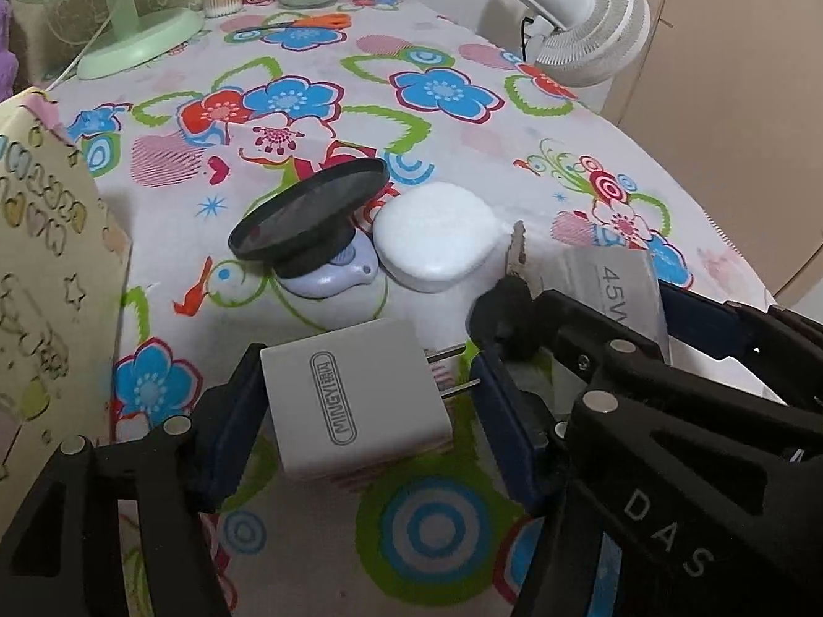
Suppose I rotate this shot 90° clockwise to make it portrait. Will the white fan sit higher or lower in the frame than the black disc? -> lower
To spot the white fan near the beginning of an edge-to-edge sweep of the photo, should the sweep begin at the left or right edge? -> right
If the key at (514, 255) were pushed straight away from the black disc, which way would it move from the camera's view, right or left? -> right
